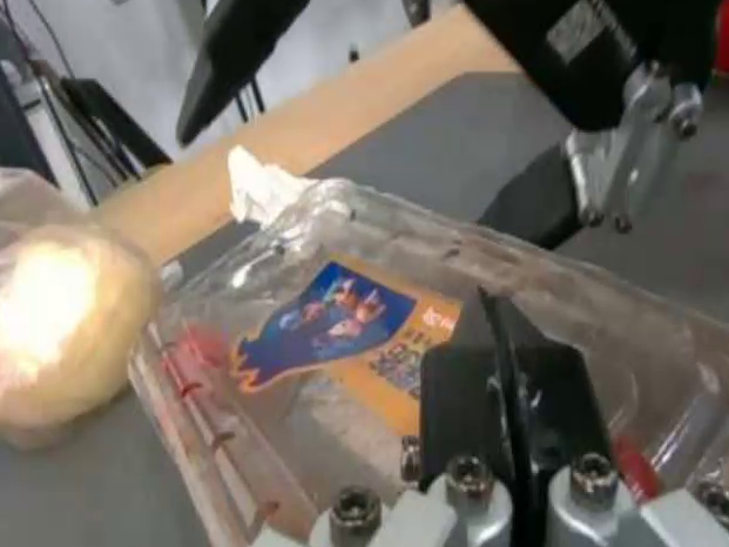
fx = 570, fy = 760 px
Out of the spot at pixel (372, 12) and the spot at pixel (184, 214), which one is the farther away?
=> The spot at pixel (372, 12)
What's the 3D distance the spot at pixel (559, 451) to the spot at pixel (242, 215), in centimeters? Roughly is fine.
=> 26 centimetres
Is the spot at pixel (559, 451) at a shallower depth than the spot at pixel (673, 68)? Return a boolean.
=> True
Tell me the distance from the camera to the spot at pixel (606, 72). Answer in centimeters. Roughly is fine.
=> 14 centimetres
